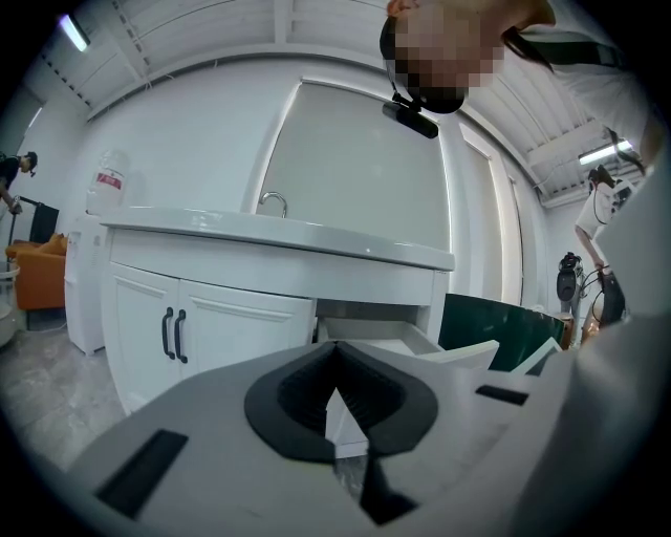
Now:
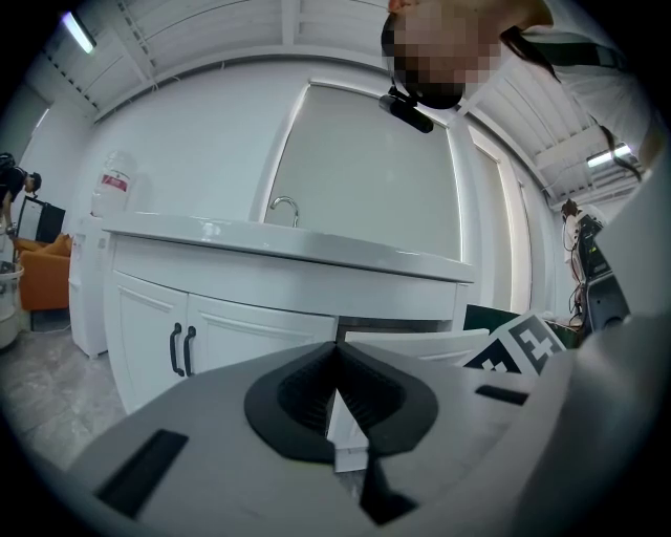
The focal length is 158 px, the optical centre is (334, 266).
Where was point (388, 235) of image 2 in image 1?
[377, 229]
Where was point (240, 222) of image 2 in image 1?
[232, 213]
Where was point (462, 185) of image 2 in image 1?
[452, 180]
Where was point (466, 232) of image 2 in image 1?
[454, 226]
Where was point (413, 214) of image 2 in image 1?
[402, 209]
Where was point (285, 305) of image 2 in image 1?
[273, 289]
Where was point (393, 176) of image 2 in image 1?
[383, 172]
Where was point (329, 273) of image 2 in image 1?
[312, 258]
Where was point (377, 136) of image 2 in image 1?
[368, 133]
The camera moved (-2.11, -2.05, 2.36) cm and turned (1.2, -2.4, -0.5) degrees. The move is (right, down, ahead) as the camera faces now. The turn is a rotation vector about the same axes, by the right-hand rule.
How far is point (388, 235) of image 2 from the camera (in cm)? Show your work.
Match in image 1: (377, 229)
Lens distortion: small
Without the rotation = (377, 229) rotated by (-1.2, 2.4, 0.5) degrees = (384, 232)
Parallax in x = 384 − 388 = -4 px, too small to triangulate
Depth by eye ≈ 101.1 cm
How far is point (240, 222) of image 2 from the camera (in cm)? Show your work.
Match in image 1: (232, 213)
Lens distortion: too large to triangulate
Depth by eye ≈ 23.7 cm
